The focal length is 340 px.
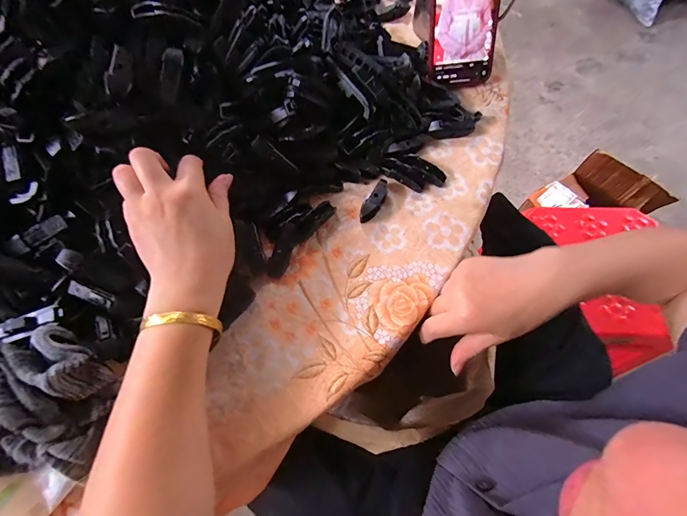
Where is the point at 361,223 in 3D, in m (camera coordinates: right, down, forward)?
(0.019, -0.035, 0.351)

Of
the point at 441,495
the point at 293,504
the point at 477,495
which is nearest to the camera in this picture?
the point at 477,495

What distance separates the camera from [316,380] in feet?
0.958

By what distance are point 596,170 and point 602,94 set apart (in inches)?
25.56

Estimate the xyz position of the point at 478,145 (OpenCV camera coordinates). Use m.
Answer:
(0.156, -0.130, 0.394)

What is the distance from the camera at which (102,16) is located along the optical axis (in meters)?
0.290

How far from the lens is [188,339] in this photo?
24.0 centimetres

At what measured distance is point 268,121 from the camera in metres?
0.335

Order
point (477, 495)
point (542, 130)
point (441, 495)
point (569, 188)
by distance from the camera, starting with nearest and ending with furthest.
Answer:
point (477, 495) → point (441, 495) → point (569, 188) → point (542, 130)

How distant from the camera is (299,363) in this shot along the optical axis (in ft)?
0.975

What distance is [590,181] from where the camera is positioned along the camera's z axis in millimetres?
1050

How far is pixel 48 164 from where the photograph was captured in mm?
277

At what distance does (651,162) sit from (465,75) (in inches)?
57.45

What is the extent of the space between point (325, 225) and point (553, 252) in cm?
20.9

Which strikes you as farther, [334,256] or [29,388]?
[334,256]

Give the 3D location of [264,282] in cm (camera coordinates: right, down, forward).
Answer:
(-7.6, 2.3, 32.7)

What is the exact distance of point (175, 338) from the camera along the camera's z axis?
236 millimetres

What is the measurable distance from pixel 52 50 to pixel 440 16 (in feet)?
1.228

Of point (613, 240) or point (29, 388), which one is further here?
point (613, 240)

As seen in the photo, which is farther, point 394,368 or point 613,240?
point 394,368

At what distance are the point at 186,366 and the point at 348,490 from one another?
1.142 ft

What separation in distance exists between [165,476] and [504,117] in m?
0.478
